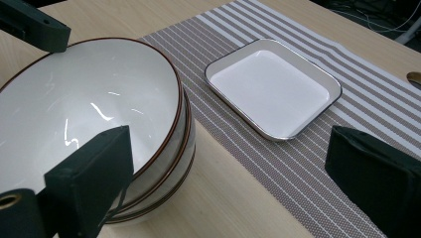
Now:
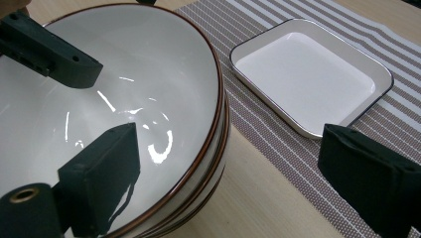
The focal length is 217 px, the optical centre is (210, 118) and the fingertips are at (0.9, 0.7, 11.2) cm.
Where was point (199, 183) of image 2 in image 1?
[164, 171]
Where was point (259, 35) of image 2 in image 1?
[232, 53]
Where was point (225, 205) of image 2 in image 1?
[199, 199]
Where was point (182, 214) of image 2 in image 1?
[153, 196]
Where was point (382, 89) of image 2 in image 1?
[333, 97]
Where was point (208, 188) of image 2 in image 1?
[175, 177]
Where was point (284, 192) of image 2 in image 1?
[250, 187]
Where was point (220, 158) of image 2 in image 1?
[183, 151]
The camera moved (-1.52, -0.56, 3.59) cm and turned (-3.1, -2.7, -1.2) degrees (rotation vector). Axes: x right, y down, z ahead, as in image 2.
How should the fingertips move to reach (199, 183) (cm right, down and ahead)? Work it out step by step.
Match in image 1: (164, 171)
Lens distortion: small
With the camera's turn undone = (164, 171) rotated by (3.1, 2.7, 1.2) degrees = (174, 157)
Disparity in y = 157 - 183 = -26 px
Pixels from centre = 157 - 118 = 39 px
Depth = (focal length * move down - pixels from centre * move ahead) / disparity = (217 * (-0.56) - 39 * 3.59) / (-26) = (-121.52 - 140.01) / (-26) = -261.53 / (-26) = 10.1 cm
Right of the camera = (x - centre x) * depth / focal length = (199 - 210) * 10.1 / 217 = -0.5 cm
Down from the camera = (y - centre y) * depth / focal length = (183 - 118) * 10.1 / 217 = 3.0 cm
Offset = (right, down, depth) - fingertips = (-0.5, 3.0, 10.1) - (0.9, 0.7, 11.2) = (-1.4, 2.3, -1.1) cm
Between the fingers? no
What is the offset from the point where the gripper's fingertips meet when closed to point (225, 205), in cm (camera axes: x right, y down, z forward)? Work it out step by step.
Match in image 1: (199, 199)
Lens distortion: small
With the camera's turn undone = (199, 199) rotated by (3.1, 2.7, 1.2) degrees = (208, 186)
Disparity in y = 186 - 205 = -19 px
Pixels from centre = 186 - 118 = 68 px
Depth = (focal length * move down - pixels from centre * move ahead) / disparity = (217 * (-0.56) - 68 * 3.59) / (-19) = (-121.52 - 244.12) / (-19) = -365.64 / (-19) = 19.2 cm
Right of the camera = (x - centre x) * depth / focal length = (225 - 210) * 19.2 / 217 = 1.3 cm
Down from the camera = (y - centre y) * depth / focal length = (205 - 118) * 19.2 / 217 = 7.7 cm
Offset = (right, down, depth) - fingertips = (1.3, 7.7, 19.2) - (0.9, 0.7, 11.2) = (0.4, 7.0, 8.0) cm
Between the fingers? no
